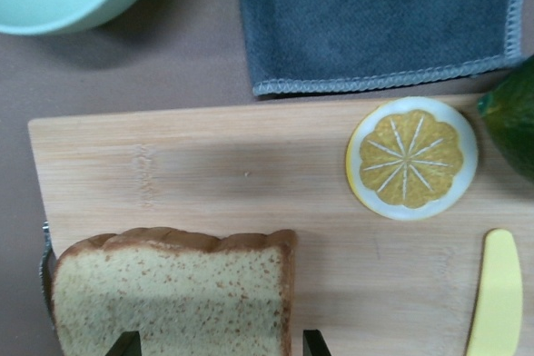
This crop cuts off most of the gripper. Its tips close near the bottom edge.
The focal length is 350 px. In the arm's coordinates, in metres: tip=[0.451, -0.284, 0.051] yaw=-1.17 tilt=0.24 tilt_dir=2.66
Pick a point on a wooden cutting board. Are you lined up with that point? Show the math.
Wooden cutting board: pixel (385, 285)
Going straight down, the gripper lands at: (233, 312)
Error right in the image ≈ 0.078 m
Error up in the image ≈ 0.013 m
Image right, in the arm's axes = (cos(yaw), sin(yaw)) = (cos(-1.17), sin(-1.17)) = (0.390, -0.921)
Image up, in the arm's axes = (-sin(yaw), cos(yaw)) = (0.921, 0.390)
Move = error right * image right + error up * image up = 0.078 * (0.390, -0.921) + 0.013 * (0.921, 0.390) = (0.042, -0.067) m
Target = tip + move = (0.451, -0.284) + (0.042, -0.067) = (0.493, -0.351) m
Length of the move = sqrt(0.042^2 + (-0.067)^2) = 0.079 m
Lined up (within 0.02 m)? 0.079 >= 0.02, so no
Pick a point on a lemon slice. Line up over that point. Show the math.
Lemon slice: pixel (411, 153)
Going straight down, the gripper lands at: (233, 312)
Error right in the image ≈ 0.084 m
Error up in the image ≈ 0.084 m
Image right, in the arm's axes = (cos(yaw), sin(yaw)) = (cos(-1.17), sin(-1.17)) = (0.390, -0.921)
Image up, in the arm's axes = (-sin(yaw), cos(yaw)) = (0.921, 0.390)
Move = error right * image right + error up * image up = 0.084 * (0.390, -0.921) + 0.084 * (0.921, 0.390) = (0.110, -0.045) m
Target = tip + move = (0.451, -0.284) + (0.110, -0.045) = (0.561, -0.329) m
Length of the move = sqrt(0.110^2 + (-0.045)^2) = 0.119 m
Lined up before moving (within 0.02 m)? 0.119 >= 0.02, so no
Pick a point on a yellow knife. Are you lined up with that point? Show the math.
Yellow knife: pixel (492, 344)
Going straight down, the gripper lands at: (233, 312)
Error right in the image ≈ 0.135 m
Error up in the image ≈ -0.015 m
Image right, in the arm's axes = (cos(yaw), sin(yaw)) = (cos(-1.17), sin(-1.17)) = (0.390, -0.921)
Image up, in the arm's axes = (-sin(yaw), cos(yaw)) = (0.921, 0.390)
Move = error right * image right + error up * image up = 0.135 * (0.390, -0.921) + (-0.015) * (0.921, 0.390) = (0.039, -0.130) m
Target = tip + move = (0.451, -0.284) + (0.039, -0.130) = (0.490, -0.414) m
Length of the move = sqrt(0.039^2 + (-0.130)^2) = 0.136 m
Lined up (within 0.02 m)? 0.136 >= 0.02, so no
